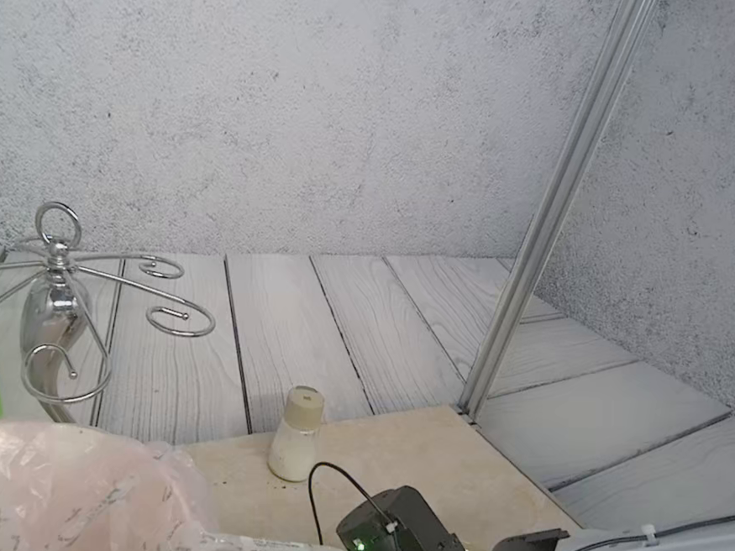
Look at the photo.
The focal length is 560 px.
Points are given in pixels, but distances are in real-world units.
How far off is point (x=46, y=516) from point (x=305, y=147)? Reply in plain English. Straight line: 494 mm.
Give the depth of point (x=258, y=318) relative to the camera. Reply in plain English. Maybe 738 mm.
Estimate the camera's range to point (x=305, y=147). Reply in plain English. Somewhere near 689 mm.
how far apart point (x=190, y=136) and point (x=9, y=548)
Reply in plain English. roughly 434 mm
